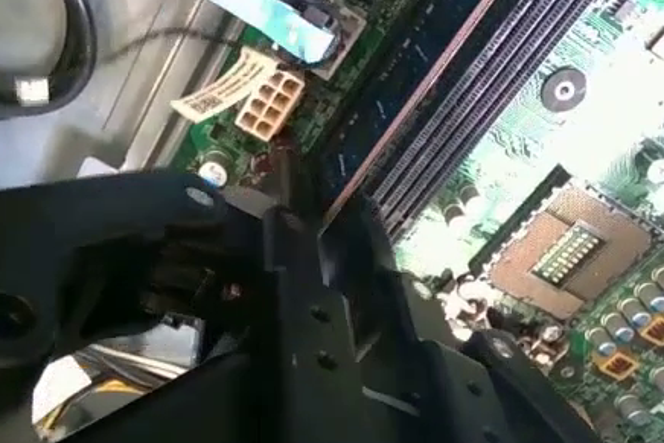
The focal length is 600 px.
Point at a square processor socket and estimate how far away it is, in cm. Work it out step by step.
Location: (577, 244)
Edge pixels: (525, 301), (611, 206)
Apparent size = sqrt((611 - 525)^2 + (301 - 206)^2) = 128 px
Physical size ≈ 3.9 cm
Distance from the camera = focal length * physical size / apparent size = 600 * 3.9 / 128 = 18.3 cm
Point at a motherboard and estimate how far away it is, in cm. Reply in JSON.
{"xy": [550, 93], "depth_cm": 15.8}
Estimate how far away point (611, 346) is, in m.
0.195
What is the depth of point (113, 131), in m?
0.176
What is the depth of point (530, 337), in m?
0.199
